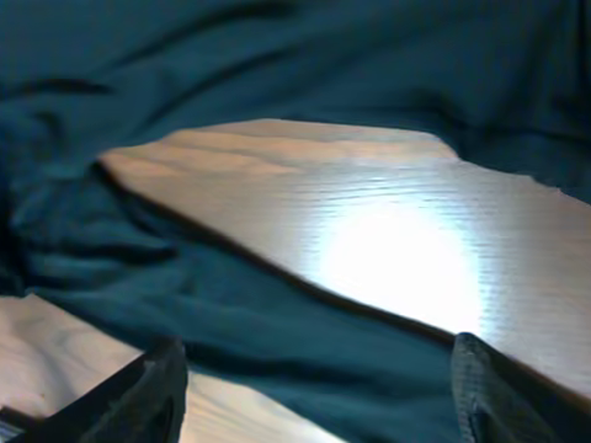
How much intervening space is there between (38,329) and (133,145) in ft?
1.112

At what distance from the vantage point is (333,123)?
26.7cm

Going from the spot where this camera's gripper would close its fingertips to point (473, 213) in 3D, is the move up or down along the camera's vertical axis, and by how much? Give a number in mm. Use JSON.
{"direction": "up", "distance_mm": 40}

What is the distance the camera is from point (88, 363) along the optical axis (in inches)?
20.13

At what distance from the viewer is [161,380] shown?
8.1 cm

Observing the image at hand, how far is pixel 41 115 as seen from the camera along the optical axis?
1.288 feet

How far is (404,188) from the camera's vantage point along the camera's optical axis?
0.851 feet

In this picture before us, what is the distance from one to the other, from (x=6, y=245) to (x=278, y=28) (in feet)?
1.367

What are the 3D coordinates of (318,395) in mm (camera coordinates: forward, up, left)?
(352, -154, -21)

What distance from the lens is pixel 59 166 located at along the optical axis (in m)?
0.407

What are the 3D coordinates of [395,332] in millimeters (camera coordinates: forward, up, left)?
(298, -84, -76)

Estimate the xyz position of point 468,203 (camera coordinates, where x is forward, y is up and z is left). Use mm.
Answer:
(244, 11, -108)

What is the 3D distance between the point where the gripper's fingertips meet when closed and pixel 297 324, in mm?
249

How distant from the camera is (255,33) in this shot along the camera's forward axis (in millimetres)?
270

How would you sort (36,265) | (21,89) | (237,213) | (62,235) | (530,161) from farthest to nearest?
1. (36,265)
2. (62,235)
3. (21,89)
4. (237,213)
5. (530,161)

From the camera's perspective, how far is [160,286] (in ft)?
1.307

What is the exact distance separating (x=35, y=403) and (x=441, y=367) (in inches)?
24.24

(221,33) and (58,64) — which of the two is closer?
(221,33)

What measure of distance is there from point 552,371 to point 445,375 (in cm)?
7.1

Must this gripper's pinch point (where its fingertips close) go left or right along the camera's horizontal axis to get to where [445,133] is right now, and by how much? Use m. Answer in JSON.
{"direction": "right", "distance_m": 0.086}

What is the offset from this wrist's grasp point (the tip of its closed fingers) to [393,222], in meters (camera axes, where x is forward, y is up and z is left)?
(0.175, 0.034, -0.062)

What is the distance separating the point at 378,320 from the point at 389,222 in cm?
8.0

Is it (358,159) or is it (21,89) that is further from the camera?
(21,89)

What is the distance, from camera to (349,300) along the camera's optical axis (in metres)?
0.307

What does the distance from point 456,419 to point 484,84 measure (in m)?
0.242

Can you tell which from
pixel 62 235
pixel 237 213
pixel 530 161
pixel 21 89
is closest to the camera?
pixel 530 161

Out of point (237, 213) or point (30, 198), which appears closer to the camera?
point (237, 213)
